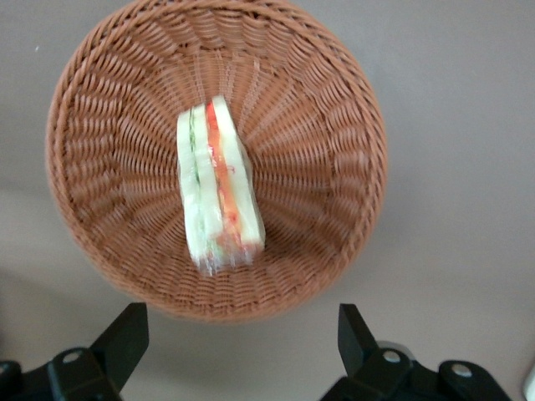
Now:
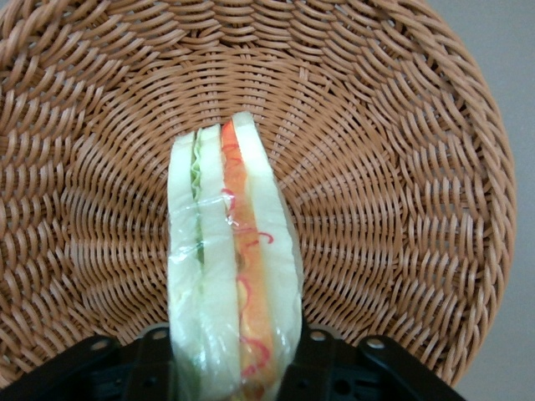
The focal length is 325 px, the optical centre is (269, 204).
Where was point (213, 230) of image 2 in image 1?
[203, 166]
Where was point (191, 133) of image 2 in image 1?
[188, 111]
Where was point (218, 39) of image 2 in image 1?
[199, 47]
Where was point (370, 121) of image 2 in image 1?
[304, 94]
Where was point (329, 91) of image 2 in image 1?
[275, 75]
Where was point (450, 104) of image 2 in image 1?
[342, 84]
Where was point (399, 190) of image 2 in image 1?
[327, 138]
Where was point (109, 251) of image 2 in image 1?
[146, 188]
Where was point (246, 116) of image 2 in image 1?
[220, 99]
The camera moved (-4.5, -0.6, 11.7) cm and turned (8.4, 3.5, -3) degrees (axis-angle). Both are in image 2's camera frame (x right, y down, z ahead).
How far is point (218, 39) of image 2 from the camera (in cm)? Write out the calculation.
Same point in image 1: (199, 47)
Lens distortion: small
Corrected for the turn = (199, 47) rotated by (-8.4, -3.5, 3) degrees = (189, 97)
Shift in y = 97 - 39 = 58 px
Pixels from centre = 97 - 204 = -107 px
Depth = (focal length · move down - pixels from centre · move ahead) / shift = (325 · (-0.6) - (-107) · 11.7) / 58 = (-195 - (-1251.9)) / 58 = 1056.9 / 58 = 18.2 cm
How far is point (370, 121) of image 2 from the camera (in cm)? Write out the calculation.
Same point in image 1: (304, 94)
Lens distortion: small
Corrected for the turn = (304, 94) rotated by (-8.4, -3.5, 3) degrees = (287, 147)
Shift in x = 287 - 370 = -83 px
Pixels from centre = 287 - 269 = 18 px
Depth = (focal length · move right - pixels from centre · move ahead) / shift = (325 · (-4.5) - 18 · 11.7) / (-83) = (-1462.5 - 210.6) / (-83) = -1673.1 / (-83) = 20.2 cm
